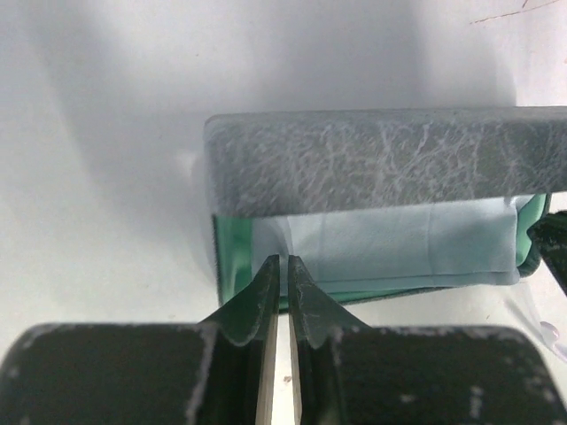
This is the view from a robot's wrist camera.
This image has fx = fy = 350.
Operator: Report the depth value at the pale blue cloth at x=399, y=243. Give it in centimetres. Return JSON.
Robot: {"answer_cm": 16.7}
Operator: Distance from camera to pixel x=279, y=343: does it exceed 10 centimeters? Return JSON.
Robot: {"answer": true}
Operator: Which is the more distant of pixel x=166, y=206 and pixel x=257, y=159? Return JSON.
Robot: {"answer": "pixel x=166, y=206"}
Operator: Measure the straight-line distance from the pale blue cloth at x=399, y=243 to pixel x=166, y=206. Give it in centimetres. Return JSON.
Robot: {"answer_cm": 10.8}
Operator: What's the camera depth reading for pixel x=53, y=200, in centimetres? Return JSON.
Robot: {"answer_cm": 13.2}
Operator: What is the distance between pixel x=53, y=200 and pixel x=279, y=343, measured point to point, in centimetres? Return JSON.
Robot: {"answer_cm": 11.6}
